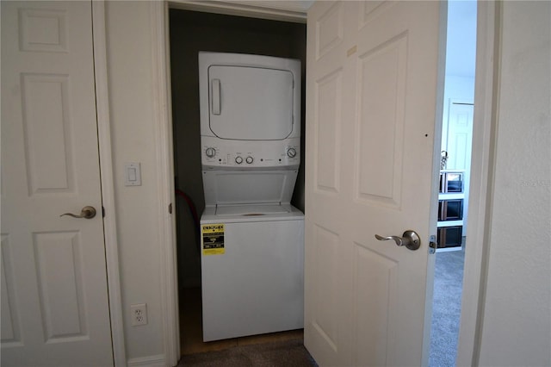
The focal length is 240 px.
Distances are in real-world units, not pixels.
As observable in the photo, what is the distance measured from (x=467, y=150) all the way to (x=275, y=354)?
3769 millimetres

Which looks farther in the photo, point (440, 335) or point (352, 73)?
point (440, 335)

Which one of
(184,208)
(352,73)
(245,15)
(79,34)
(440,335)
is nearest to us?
(352,73)

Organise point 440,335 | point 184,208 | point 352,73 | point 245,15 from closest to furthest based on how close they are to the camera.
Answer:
point 352,73 → point 245,15 → point 440,335 → point 184,208

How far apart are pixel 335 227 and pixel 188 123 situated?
171 cm

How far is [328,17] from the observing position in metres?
1.15

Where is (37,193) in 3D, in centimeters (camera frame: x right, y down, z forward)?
(-120, 5, 120)

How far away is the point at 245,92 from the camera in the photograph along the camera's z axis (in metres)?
1.61

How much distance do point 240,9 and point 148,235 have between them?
138 centimetres

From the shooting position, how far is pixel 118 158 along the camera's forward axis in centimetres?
126

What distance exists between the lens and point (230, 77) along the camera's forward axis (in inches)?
62.3

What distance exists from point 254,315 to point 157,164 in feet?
3.80

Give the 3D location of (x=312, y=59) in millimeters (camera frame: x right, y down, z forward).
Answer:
(205, -676, 1295)

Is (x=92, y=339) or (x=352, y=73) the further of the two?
(x=92, y=339)

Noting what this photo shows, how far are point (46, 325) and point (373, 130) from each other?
1890 mm

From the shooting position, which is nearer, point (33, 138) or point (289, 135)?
point (33, 138)

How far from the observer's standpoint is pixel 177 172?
219 cm

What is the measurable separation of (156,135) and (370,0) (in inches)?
45.9

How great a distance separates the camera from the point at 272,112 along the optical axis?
1.66 metres

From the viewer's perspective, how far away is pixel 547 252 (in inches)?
18.4

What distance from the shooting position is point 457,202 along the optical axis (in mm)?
3395

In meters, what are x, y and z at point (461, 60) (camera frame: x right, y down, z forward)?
(2.41, -1.60, 3.08)

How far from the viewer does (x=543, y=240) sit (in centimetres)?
47
